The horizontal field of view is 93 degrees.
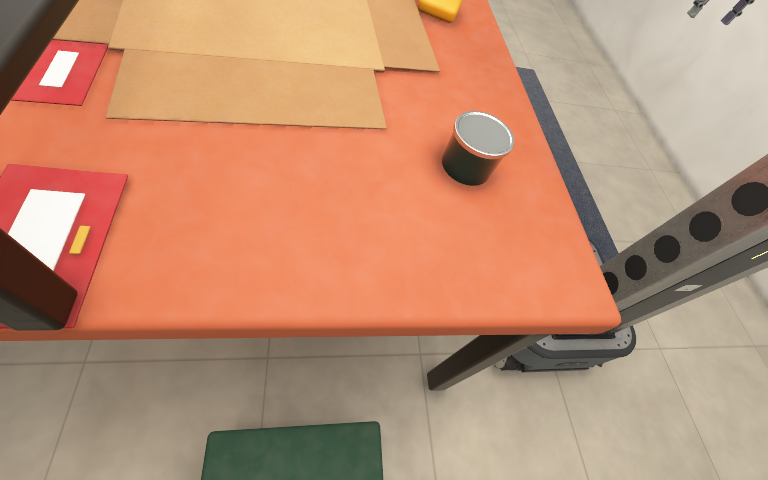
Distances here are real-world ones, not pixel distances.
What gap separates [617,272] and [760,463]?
43.93 inches

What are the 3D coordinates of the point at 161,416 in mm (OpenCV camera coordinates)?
(-616, 488, 1013)

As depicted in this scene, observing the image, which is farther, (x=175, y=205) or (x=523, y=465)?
(x=523, y=465)

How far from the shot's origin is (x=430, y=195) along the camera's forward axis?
0.618 meters

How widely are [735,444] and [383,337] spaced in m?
1.328

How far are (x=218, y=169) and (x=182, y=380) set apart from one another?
80.1 centimetres

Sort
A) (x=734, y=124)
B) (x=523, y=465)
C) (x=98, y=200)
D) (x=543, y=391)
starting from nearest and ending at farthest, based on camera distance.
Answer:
(x=98, y=200) → (x=523, y=465) → (x=543, y=391) → (x=734, y=124)

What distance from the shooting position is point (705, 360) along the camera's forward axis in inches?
58.21

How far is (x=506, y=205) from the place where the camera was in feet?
2.107

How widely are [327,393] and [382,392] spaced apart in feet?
0.569

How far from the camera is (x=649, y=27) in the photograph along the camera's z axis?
2.364 meters

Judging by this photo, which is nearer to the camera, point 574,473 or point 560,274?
point 560,274

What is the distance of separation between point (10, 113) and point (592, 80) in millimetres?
2904

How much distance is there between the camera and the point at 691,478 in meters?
1.220

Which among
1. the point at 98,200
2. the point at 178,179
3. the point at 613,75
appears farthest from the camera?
the point at 613,75

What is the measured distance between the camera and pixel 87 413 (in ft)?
3.226

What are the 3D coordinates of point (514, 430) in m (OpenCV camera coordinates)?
(0.422, 0.617, 1.185)

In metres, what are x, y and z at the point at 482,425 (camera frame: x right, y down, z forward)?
(0.316, 0.594, 1.173)

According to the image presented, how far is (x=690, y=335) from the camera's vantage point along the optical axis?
152.9 cm

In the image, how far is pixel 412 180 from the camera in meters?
0.628

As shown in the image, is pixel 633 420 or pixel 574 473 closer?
pixel 574 473

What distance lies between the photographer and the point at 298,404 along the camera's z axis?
1.097 metres

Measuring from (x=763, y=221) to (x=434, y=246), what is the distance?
1.851 ft
